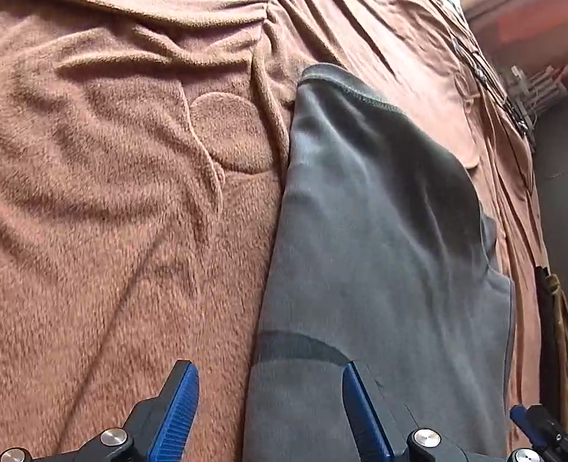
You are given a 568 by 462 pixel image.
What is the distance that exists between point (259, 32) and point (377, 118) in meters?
0.106

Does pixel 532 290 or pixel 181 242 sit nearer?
pixel 181 242

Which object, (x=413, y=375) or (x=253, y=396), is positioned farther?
(x=413, y=375)

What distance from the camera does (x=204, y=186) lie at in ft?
0.531

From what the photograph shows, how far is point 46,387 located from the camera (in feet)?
0.300

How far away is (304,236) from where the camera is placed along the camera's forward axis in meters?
0.167

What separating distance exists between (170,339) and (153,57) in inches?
5.44

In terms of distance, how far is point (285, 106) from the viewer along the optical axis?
225 millimetres

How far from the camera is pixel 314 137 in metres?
0.202

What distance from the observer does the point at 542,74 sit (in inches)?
52.94

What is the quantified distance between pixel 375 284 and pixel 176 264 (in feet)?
0.348

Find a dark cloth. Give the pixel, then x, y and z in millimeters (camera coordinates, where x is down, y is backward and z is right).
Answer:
(556,336), at (167, -477, 487)

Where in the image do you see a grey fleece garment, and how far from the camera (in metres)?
(375, 290), 0.187 metres

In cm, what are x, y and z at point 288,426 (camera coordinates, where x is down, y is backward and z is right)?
(7.6, -12.5, 0.2)

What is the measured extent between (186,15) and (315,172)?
0.422ft

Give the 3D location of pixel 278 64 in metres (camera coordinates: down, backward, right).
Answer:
(-0.119, -0.235, -0.003)

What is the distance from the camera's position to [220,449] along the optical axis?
4.90 inches

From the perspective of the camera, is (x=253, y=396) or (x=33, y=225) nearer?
(x=33, y=225)

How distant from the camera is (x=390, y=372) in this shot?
0.175 meters

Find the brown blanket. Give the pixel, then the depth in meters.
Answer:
[33, 219], 0.109 meters
